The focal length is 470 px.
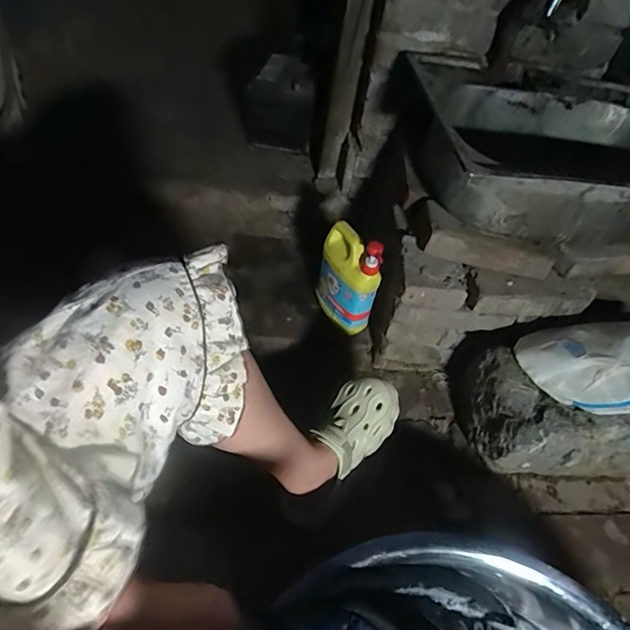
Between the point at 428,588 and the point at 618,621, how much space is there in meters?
0.220

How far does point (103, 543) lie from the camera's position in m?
0.348

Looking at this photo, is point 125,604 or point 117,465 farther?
point 117,465

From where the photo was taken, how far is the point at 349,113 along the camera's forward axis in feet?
3.579

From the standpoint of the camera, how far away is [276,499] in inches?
30.60

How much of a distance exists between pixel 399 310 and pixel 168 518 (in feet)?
1.744

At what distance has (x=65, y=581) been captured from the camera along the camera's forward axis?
332 millimetres

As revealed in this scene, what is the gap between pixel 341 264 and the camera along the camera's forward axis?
0.919 m

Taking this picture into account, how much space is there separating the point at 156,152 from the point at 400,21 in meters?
0.707

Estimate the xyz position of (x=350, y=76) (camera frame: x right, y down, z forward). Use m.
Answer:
(0.081, -0.546, 1.078)

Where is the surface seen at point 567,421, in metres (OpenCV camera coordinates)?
(0.395, 0.166, 0.734)

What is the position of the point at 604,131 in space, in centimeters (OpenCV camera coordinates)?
(54.3, -34.5, 88.2)

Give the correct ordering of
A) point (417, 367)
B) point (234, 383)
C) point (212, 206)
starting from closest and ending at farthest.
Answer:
1. point (234, 383)
2. point (417, 367)
3. point (212, 206)

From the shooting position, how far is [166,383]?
42.3 cm

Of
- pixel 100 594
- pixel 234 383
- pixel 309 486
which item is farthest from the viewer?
pixel 309 486

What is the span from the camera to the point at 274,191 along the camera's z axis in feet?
3.926

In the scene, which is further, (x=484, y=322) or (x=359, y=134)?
(x=359, y=134)

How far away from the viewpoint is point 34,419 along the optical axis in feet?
1.242

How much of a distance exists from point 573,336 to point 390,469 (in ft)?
1.248

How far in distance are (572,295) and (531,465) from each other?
0.305 m

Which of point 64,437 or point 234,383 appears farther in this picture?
point 234,383

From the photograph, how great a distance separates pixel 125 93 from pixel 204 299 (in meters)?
1.317

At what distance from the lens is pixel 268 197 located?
1.204 m
